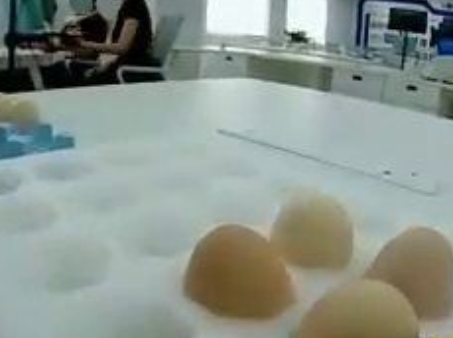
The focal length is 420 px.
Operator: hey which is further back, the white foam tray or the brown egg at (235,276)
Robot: the white foam tray
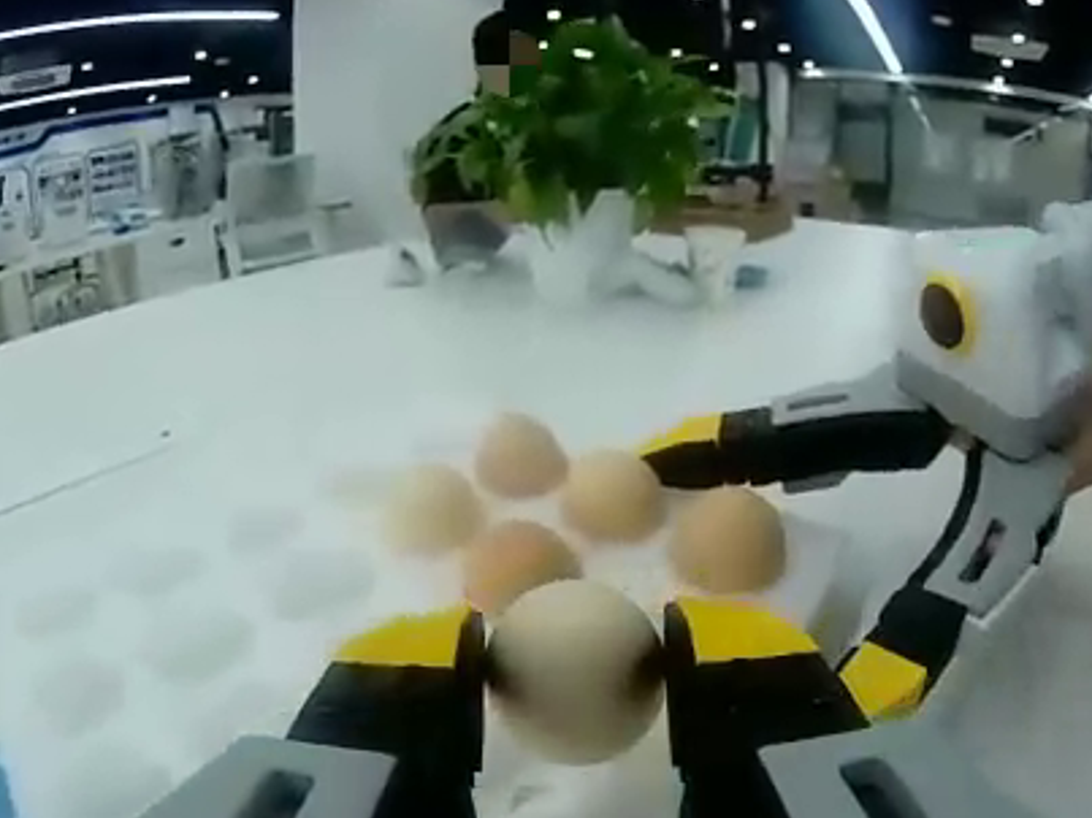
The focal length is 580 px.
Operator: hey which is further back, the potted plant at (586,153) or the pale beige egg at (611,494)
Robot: the potted plant
